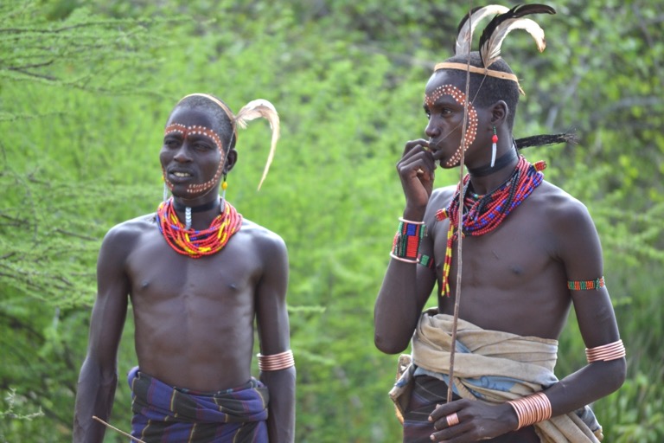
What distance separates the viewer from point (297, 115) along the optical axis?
54.9 ft

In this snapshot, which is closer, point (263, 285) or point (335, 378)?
point (263, 285)

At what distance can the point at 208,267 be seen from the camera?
298 inches

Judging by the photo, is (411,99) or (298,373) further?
(411,99)

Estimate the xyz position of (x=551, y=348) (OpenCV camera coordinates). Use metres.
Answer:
(0.72, 0.42, 6.88)

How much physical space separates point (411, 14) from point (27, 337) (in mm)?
9074

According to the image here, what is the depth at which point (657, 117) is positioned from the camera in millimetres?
22172

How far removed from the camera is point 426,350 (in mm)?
6957

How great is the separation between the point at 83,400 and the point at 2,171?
3132 millimetres

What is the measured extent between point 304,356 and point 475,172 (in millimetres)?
6278

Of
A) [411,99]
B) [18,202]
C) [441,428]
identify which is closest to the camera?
[441,428]

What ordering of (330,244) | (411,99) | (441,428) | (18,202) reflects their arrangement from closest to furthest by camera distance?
1. (441,428)
2. (18,202)
3. (330,244)
4. (411,99)

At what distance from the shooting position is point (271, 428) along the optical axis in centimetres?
770

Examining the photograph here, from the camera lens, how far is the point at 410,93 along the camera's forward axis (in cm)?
1631

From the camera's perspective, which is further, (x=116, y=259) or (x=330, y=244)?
(x=330, y=244)

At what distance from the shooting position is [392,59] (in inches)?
882

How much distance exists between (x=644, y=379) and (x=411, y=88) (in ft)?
12.1

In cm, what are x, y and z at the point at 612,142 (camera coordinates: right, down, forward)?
(308, -87, 2291)

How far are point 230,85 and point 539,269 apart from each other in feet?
29.5

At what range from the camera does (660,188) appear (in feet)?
73.7

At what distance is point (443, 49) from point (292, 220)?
25.9ft

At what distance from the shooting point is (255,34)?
64.9 ft

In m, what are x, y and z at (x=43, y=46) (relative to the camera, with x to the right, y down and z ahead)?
(-1.36, -0.83, 9.83)
